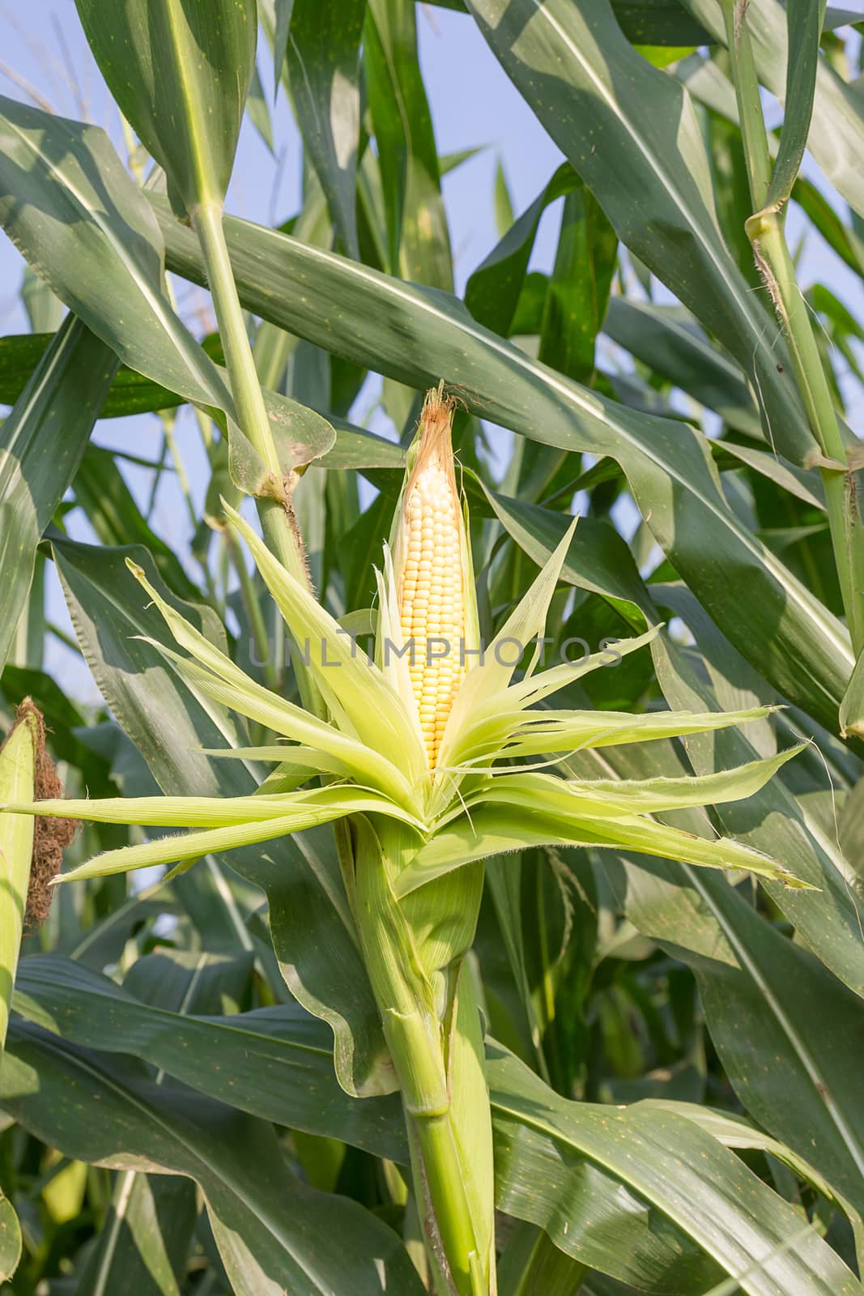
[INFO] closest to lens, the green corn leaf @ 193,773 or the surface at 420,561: the surface at 420,561
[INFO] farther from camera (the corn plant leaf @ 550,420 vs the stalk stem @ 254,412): the corn plant leaf
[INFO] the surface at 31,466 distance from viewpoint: 0.701 meters
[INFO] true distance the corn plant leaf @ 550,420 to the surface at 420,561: 0.181 meters
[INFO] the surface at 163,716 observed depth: 0.691 meters
